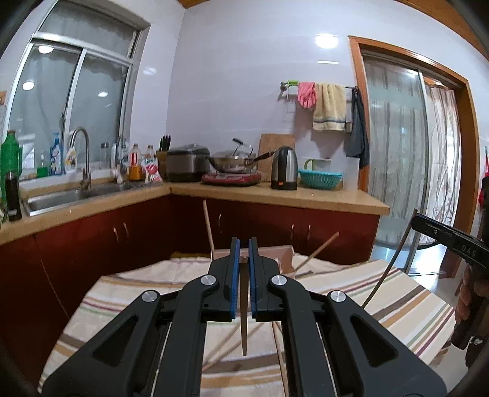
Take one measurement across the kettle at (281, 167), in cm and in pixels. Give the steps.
Real span ≈ 13.8 cm
Edge pixels: (271, 167), (297, 168)
Span in the image = √((297 − 271)² + (168 − 167)²) = 26 px
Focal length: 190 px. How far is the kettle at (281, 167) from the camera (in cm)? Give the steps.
Distance from the camera = focal length × real span ÷ span in the image = 190 × 13.8 ÷ 26 = 100.8 cm
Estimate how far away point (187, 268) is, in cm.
57.4
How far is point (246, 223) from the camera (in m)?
0.895
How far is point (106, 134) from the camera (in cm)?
114.9
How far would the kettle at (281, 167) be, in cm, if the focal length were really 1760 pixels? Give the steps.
Distance from the camera = focal length × real span ÷ span in the image = 1760 × 13.8 ÷ 26 = 934.2 cm
